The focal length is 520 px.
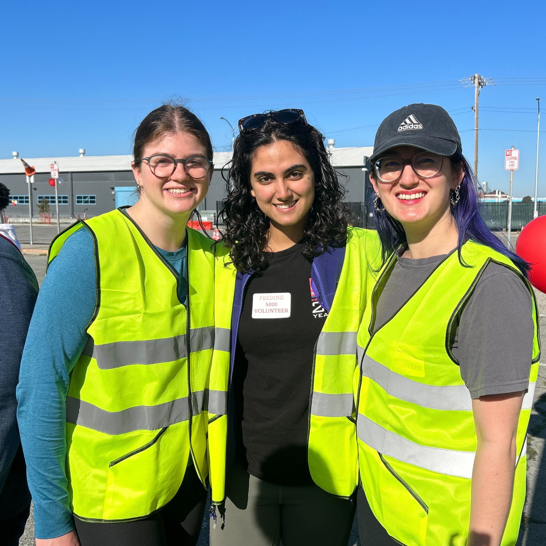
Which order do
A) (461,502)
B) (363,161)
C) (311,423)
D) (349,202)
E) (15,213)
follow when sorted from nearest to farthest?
1. (461,502)
2. (311,423)
3. (349,202)
4. (363,161)
5. (15,213)

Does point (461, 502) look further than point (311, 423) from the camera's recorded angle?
No

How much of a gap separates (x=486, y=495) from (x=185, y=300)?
1.26 m

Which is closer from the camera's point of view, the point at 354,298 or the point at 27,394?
the point at 27,394

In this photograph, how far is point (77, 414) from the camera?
1.87 meters

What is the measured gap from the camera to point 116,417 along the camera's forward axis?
6.03ft

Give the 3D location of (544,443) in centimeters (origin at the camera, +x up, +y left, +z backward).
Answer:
(-151, -240, -455)

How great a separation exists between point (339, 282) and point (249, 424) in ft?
2.35

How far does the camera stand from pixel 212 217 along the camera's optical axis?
29698mm

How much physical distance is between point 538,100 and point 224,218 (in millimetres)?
11294

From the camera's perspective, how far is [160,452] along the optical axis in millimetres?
1921

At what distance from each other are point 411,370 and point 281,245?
0.95 m

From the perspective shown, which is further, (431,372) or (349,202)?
(349,202)

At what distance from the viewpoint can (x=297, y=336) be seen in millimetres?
2138

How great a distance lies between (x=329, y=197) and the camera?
8.23 ft

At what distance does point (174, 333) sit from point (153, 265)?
10.7 inches

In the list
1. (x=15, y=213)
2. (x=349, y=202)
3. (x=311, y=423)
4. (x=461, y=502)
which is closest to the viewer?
(x=461, y=502)

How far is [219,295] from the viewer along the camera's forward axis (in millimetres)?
2218

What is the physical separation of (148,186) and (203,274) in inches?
16.4

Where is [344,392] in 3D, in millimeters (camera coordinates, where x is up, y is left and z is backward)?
(-488, -291, -2106)

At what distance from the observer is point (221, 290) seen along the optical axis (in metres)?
2.22

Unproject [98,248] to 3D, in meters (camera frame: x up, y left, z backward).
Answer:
(0.09, 0.61, -1.84)

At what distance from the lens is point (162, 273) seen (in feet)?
6.59
